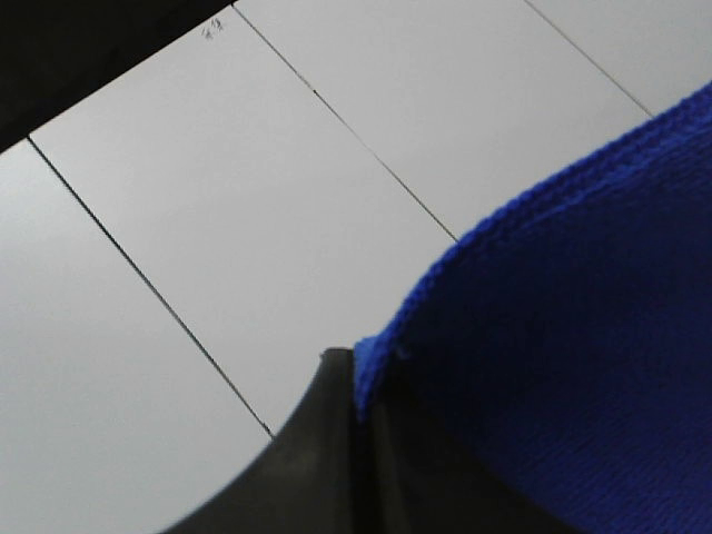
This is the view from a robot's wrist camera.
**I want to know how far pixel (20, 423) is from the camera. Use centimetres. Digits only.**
70.0

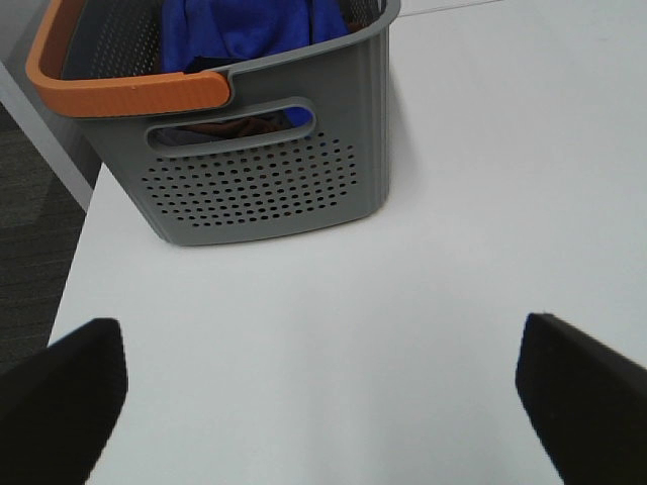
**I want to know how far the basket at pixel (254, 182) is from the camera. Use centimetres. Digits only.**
39.5

